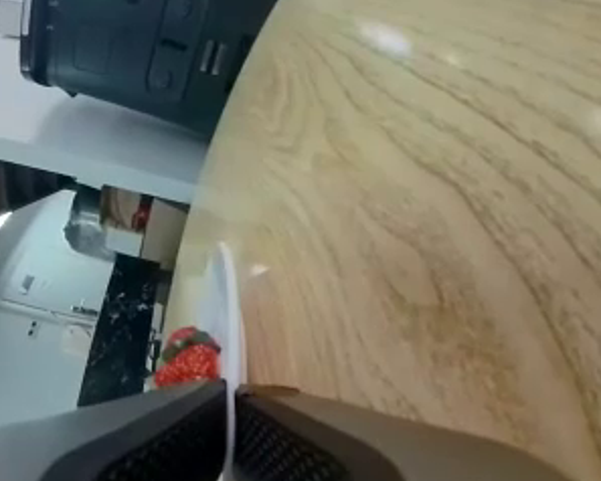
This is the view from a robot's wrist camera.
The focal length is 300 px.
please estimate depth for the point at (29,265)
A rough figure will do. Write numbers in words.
Two hundred sixty-seven centimetres.
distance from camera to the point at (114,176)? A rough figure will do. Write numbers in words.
Eighty-five centimetres.
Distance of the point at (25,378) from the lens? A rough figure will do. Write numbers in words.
Two hundred centimetres.
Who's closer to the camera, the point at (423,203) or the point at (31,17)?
The point at (423,203).
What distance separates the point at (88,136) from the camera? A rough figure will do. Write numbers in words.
Eighty-five centimetres.
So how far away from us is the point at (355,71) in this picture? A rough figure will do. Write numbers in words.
Twelve centimetres.
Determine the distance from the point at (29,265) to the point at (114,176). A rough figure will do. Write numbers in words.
Three hundred fifteen centimetres.
